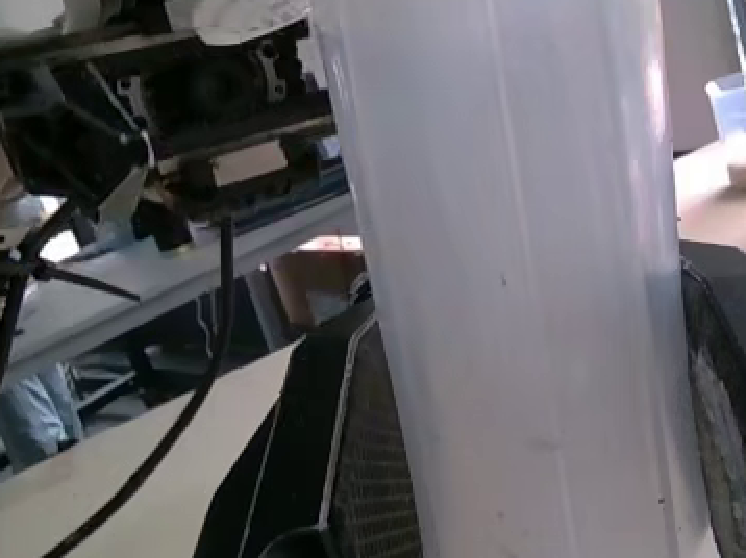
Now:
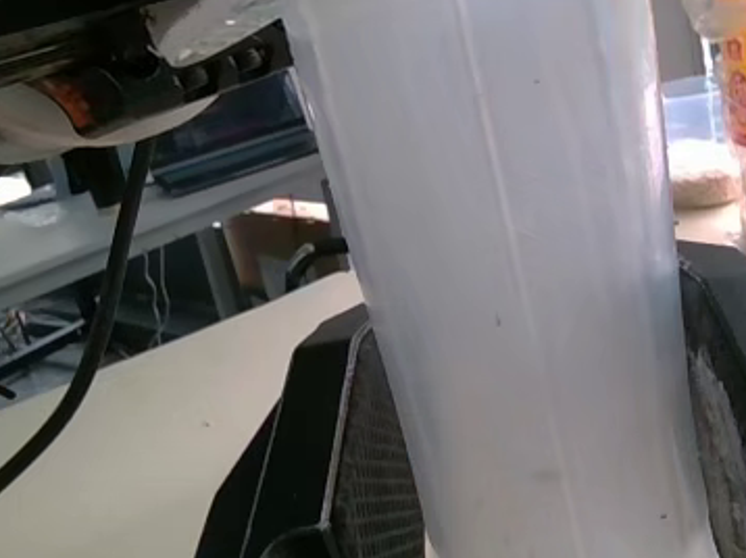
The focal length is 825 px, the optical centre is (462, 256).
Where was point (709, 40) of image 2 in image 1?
out of view
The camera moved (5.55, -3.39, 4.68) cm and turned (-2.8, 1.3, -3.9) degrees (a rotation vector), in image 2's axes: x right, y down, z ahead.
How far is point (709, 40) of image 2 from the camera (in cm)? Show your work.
Match in image 1: out of view, so can't triangulate
Depth ≈ 49.5 cm
